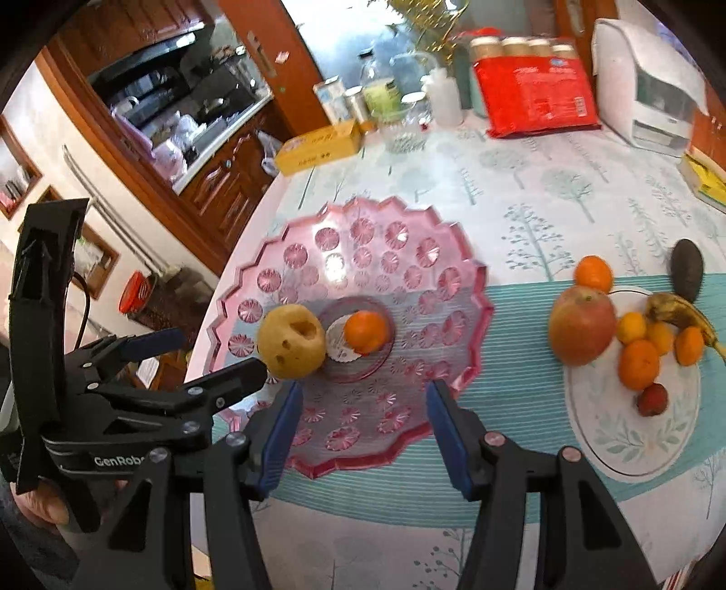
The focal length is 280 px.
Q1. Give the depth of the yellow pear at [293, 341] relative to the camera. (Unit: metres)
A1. 0.234

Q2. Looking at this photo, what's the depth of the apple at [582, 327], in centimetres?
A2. 16.4

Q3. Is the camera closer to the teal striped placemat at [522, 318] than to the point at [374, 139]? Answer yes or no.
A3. yes

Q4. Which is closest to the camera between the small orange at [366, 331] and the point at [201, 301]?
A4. small orange at [366, 331]

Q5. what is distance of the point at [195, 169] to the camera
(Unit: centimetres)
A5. 103.0

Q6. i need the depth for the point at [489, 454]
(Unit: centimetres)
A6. 7.0

